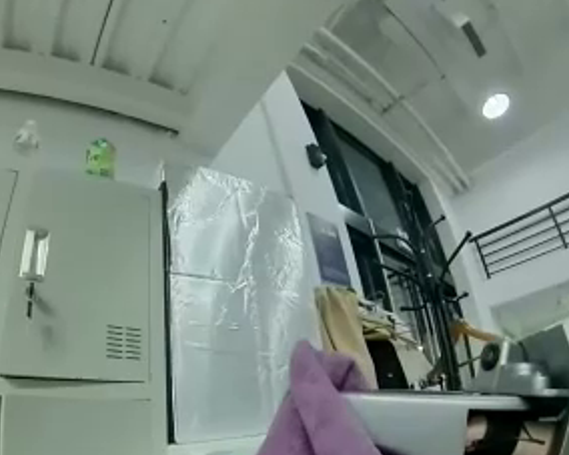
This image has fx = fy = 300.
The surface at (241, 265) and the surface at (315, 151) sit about one hundred eighty-six centimetres from each other.
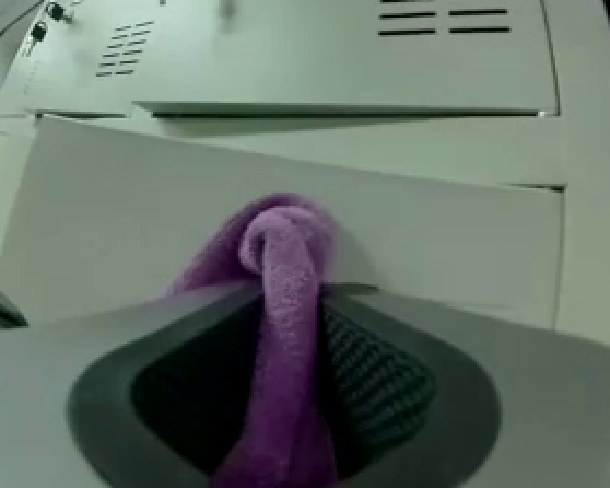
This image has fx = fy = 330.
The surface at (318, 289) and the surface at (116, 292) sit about nine centimetres from each other.
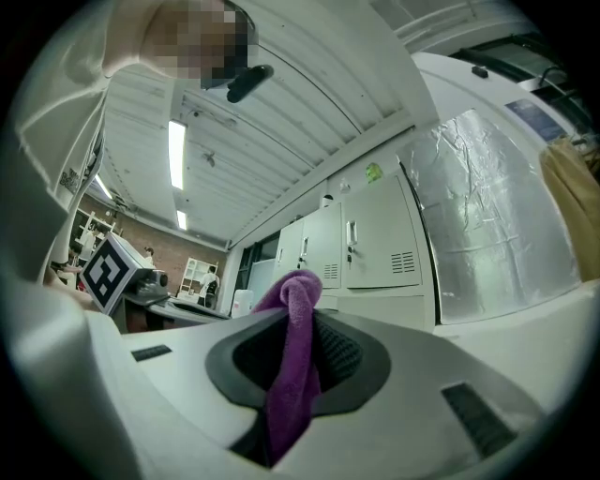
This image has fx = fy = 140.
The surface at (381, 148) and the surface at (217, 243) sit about four hundred ninety-four centimetres from each other.
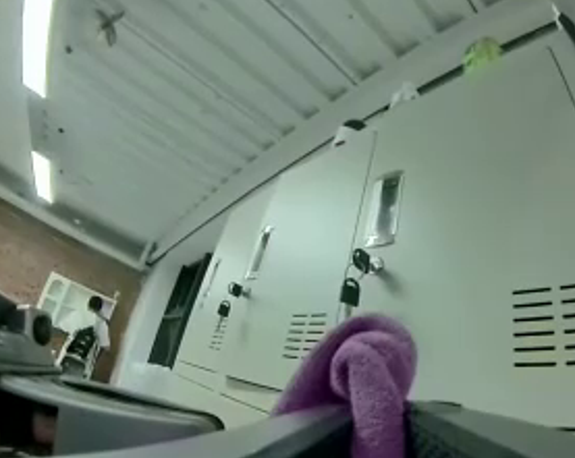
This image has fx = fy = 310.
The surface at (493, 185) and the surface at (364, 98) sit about one hundred thirty-eight centimetres from each other.
